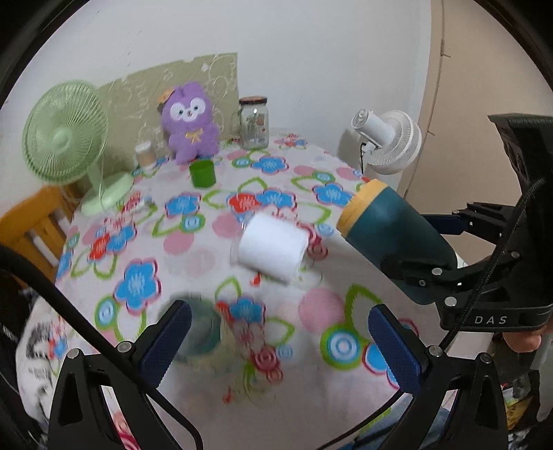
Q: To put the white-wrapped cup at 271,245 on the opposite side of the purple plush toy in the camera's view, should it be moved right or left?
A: Left.
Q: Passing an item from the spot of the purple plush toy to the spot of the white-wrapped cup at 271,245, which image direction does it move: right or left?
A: Right.
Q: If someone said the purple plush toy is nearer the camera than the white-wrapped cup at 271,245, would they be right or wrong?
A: Wrong.
